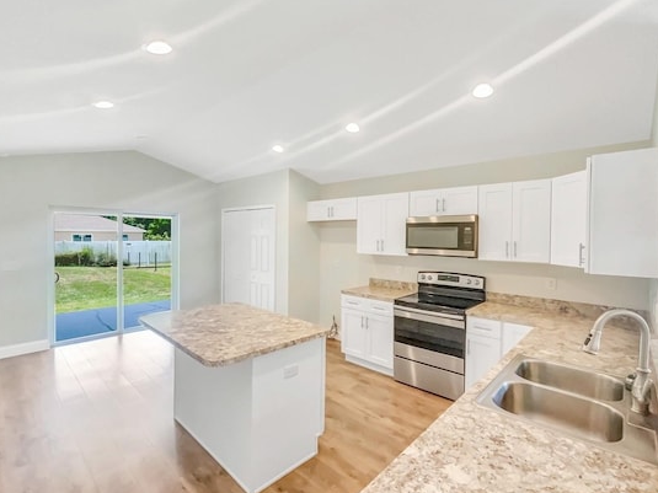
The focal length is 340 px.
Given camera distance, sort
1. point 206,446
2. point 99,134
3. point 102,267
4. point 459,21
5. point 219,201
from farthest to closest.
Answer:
point 219,201, point 102,267, point 99,134, point 206,446, point 459,21

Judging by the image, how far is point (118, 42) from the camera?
1.86 m

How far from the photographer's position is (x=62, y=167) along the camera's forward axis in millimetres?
4712

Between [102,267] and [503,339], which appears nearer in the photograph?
[503,339]

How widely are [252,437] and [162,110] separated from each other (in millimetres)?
3077

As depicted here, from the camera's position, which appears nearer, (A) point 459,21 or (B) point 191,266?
(A) point 459,21

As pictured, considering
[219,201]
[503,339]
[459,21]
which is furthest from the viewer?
[219,201]

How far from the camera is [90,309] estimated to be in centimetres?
538

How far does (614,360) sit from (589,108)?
1.87 m

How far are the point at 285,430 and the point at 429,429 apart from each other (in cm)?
138

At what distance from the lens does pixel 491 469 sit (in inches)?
40.8

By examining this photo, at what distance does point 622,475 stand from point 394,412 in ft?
7.58

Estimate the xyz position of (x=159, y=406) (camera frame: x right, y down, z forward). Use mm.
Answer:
(-1608, 1506, 3177)

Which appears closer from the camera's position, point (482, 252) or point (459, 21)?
point (459, 21)

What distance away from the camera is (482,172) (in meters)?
3.75

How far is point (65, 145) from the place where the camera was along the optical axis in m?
4.22

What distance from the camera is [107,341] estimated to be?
502cm

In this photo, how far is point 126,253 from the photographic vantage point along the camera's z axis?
5.49 metres

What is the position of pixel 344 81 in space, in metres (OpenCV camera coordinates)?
(0.13, -1.35, 2.75)

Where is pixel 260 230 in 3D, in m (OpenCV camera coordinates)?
(-1.12, -0.26, 5.41)

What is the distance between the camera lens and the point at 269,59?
2459 millimetres

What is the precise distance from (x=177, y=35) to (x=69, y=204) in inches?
163

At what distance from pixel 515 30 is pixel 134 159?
17.8 feet
